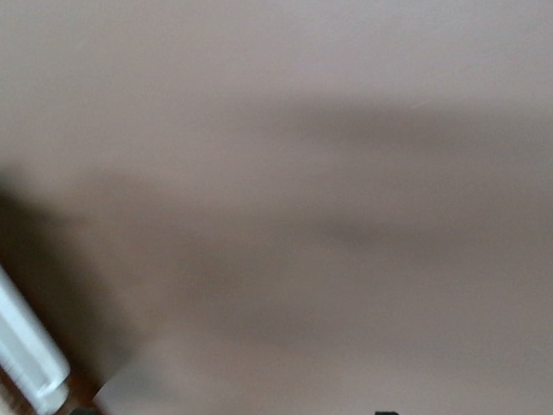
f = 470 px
### depth of the spot at pixel (241, 283)
Give it in millimetres.
Close to 532 mm.

### Is the spot at pixel (56, 162) or the spot at pixel (391, 88) the nearer one?
the spot at pixel (391, 88)

### What's the additional depth of the spot at pixel (32, 144) compared with the spot at pixel (349, 132)? Give it in millimetres.
The spot at pixel (32, 144) is 84 mm farther back.

